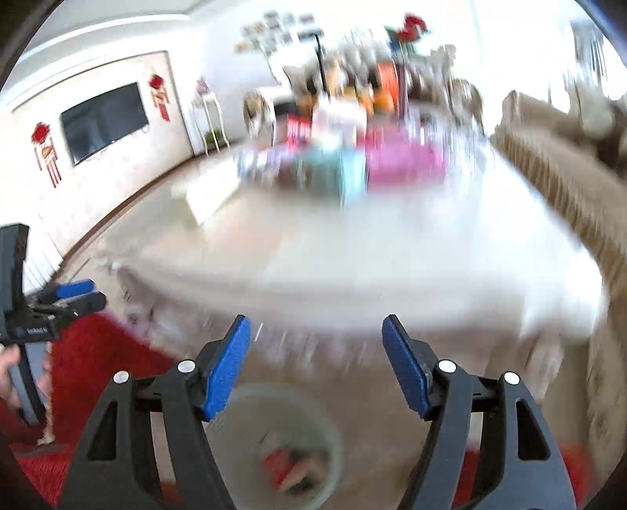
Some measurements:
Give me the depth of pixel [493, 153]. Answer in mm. 366
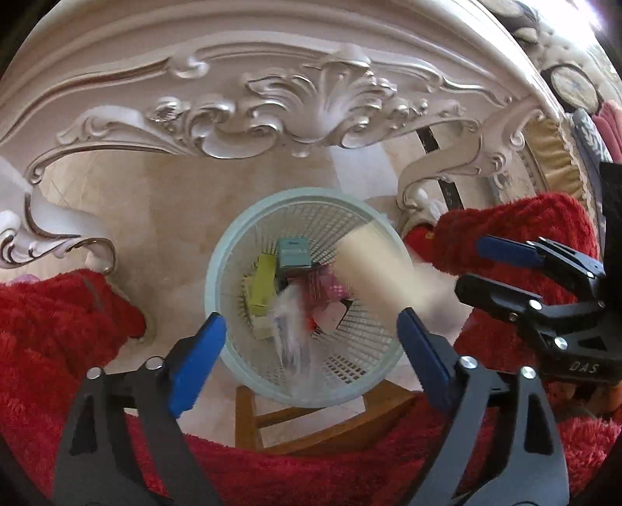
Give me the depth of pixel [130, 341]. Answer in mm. 360
